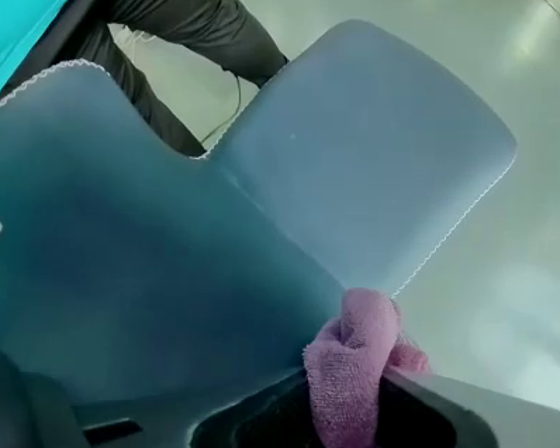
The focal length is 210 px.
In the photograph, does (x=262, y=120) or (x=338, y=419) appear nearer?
(x=338, y=419)

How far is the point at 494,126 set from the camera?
0.687 feet

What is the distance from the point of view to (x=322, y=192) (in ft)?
0.970

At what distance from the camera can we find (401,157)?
0.259m

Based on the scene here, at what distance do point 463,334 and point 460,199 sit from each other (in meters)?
0.711

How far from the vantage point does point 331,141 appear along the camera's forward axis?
0.973ft

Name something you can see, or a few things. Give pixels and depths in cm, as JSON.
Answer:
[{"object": "pink cloth", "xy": [355, 389], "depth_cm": 6.4}]

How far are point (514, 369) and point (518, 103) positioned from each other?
118.2 centimetres

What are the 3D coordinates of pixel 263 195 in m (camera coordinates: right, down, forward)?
(-0.024, -0.042, 0.327)

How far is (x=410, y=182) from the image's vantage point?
25.3cm

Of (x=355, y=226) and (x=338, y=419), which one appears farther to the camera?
(x=355, y=226)

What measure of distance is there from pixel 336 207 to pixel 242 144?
0.181 meters

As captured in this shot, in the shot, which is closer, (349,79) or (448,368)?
(349,79)

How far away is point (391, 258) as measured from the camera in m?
0.256

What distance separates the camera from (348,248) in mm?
278

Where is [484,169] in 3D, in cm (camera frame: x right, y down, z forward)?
(27.8, -9.4, 21.4)

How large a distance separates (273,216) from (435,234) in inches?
9.12

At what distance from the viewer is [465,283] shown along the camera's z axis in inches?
21.80
